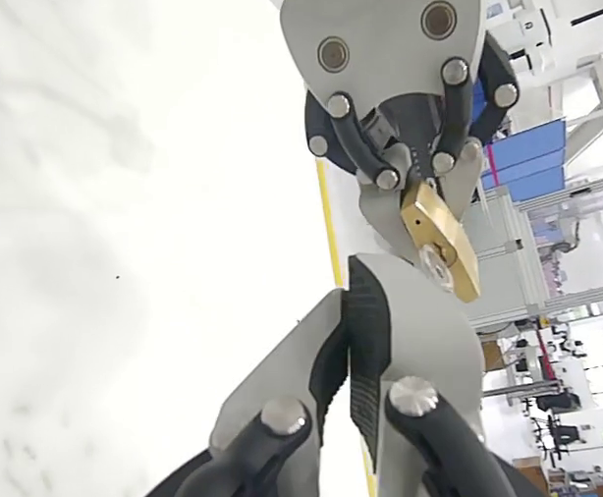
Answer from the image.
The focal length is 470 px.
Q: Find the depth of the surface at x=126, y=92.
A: Roughly 0.352 metres
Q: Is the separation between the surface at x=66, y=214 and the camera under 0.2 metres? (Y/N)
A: N
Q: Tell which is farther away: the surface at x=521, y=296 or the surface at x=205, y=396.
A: The surface at x=521, y=296
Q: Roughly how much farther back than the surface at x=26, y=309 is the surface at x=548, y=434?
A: Roughly 5.822 metres
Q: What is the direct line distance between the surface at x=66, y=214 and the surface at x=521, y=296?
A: Roughly 3.172 metres
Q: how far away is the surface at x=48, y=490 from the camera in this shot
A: Roughly 0.220 metres
